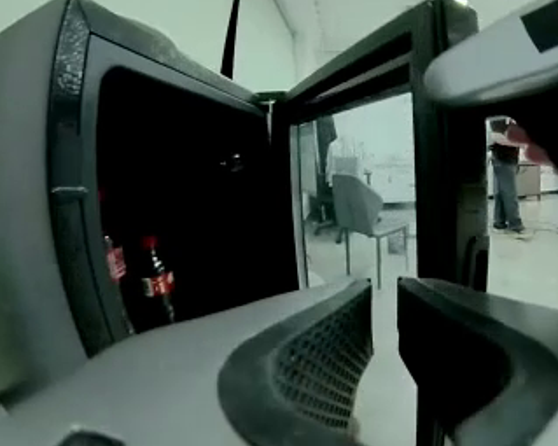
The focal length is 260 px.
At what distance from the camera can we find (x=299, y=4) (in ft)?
7.714

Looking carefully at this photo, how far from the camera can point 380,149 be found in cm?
379.8

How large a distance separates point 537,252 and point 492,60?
8.628 feet

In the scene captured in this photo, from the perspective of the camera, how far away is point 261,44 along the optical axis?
82.14 inches

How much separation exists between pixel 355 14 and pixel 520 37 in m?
3.915

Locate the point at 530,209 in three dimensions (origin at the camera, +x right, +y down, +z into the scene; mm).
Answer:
(3544, 20, 2709)

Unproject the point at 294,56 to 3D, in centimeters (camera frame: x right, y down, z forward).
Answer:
(7.1, -212.1, 308.3)

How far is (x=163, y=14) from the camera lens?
100.3cm

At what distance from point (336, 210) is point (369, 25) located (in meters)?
3.107

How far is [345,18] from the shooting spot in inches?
115.54

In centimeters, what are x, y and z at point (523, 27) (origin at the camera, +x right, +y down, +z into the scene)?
(9.2, -7.6, 5.4)

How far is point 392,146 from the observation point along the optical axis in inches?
146.34

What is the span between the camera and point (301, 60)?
120.95 inches

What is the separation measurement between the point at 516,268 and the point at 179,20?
273.1 cm

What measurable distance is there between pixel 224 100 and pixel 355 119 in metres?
3.923

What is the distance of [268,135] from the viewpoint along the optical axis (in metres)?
0.458

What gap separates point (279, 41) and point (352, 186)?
1.967 metres

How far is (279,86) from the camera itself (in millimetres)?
2682
